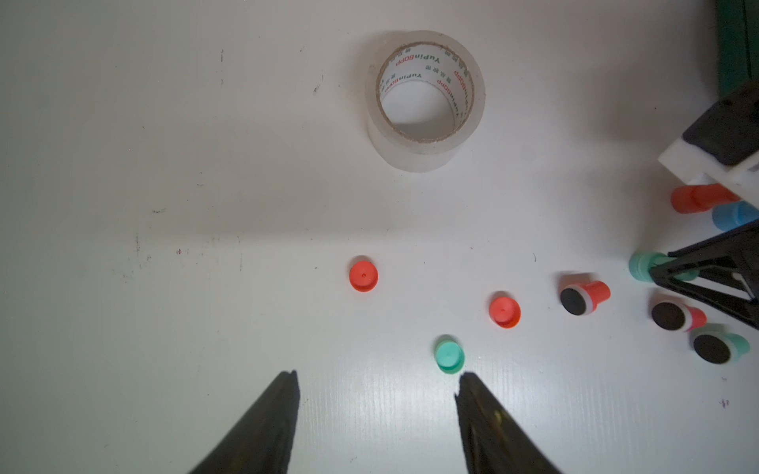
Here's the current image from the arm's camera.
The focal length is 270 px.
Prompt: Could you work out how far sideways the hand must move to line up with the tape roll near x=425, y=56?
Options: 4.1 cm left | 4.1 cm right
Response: 4.1 cm right

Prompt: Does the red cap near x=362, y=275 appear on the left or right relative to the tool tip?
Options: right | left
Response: left

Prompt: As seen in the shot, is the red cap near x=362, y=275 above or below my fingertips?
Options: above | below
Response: above

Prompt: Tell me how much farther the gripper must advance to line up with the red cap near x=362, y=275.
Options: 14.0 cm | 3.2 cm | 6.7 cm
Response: 14.0 cm

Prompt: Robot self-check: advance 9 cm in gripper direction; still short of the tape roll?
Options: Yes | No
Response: Yes

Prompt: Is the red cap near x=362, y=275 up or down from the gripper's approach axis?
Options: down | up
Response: down

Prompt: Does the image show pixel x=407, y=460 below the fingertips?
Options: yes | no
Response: yes

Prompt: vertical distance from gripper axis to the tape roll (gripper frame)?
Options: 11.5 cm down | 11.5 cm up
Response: 11.5 cm up

